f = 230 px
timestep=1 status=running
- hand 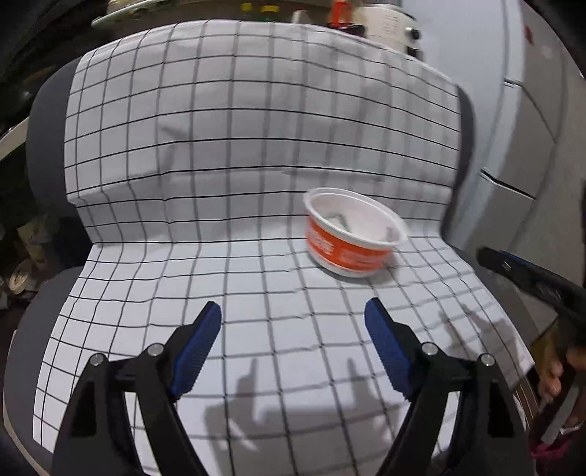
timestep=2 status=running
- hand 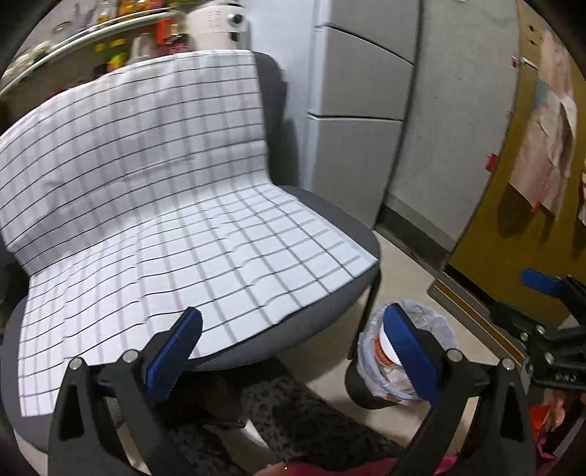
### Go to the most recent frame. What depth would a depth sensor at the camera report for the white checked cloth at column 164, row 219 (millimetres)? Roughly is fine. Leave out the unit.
423

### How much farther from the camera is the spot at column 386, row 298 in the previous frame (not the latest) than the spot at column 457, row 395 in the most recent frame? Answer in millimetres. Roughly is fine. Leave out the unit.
228

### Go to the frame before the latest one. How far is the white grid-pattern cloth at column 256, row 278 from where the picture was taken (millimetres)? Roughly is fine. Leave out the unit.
279

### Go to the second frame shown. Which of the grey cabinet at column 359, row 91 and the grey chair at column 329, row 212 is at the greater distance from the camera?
grey cabinet

